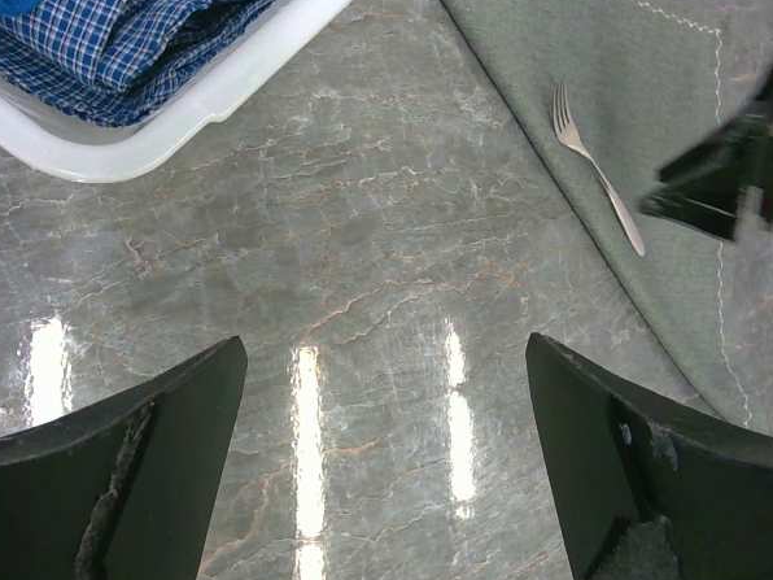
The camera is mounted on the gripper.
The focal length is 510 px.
**Question:** What is the current distance between the fingertips and the checked blue cloth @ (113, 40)?
A) 186mm
B) 304mm
**Answer:** A) 186mm

**Question:** Project the fingertip-to-white plastic basket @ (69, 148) vector onto the approach axis: how long is it?
A) 75mm
B) 166mm
**Answer:** A) 75mm

**Question:** From the wrist camera view, how far is the fork from the fingertips?
A) 375mm
B) 566mm
**Answer:** A) 375mm

